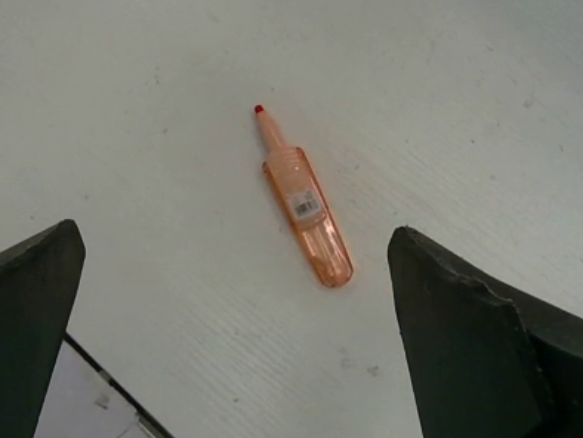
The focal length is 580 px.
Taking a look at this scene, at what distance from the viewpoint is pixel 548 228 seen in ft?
1.114

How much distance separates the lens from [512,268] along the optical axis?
0.340 meters

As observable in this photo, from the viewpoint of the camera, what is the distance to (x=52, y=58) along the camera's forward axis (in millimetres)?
368

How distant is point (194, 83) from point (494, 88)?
0.183 metres

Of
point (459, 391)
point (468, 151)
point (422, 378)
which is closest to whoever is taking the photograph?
point (459, 391)

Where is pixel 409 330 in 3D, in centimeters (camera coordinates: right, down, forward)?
(2.7, 2.5, 13.7)

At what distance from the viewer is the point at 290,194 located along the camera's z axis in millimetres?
338

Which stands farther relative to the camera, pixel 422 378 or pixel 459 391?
pixel 422 378

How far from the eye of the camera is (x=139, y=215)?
1.172 ft

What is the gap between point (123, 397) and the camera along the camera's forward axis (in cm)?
35.3

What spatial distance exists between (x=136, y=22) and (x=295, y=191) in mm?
154

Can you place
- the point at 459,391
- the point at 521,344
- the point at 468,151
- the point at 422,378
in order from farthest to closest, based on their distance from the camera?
the point at 468,151, the point at 422,378, the point at 459,391, the point at 521,344

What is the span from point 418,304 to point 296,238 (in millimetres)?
221

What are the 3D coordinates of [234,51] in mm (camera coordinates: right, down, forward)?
(-36, -106, 359)

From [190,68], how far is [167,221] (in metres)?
0.098

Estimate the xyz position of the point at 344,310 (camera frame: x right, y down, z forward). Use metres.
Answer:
(0.030, 0.052, 0.345)

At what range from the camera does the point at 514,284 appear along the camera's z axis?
1.113 feet

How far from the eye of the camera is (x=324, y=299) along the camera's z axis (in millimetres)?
346

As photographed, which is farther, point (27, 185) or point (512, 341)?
point (27, 185)

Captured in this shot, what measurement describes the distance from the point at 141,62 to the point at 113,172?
73 millimetres

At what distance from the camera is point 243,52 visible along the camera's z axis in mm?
358

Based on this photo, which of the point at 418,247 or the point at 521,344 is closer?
the point at 521,344

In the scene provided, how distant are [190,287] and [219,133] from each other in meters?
0.096
